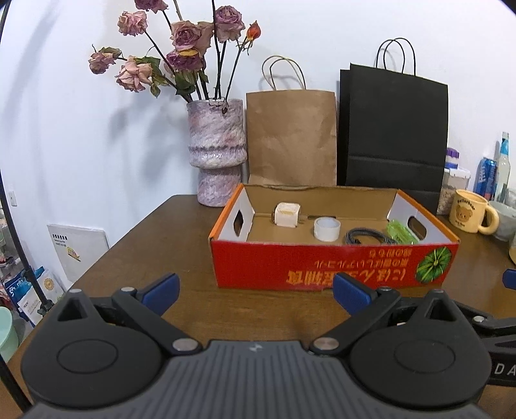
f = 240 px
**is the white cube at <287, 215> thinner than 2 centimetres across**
Nope

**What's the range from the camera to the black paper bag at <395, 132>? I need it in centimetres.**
42.6 centimetres

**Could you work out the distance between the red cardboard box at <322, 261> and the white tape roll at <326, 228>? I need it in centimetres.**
13.6 centimetres

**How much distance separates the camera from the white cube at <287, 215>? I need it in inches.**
17.1 inches

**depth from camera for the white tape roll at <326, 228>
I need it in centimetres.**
38.3 centimetres

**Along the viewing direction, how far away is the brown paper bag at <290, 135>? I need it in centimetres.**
50.6 centimetres

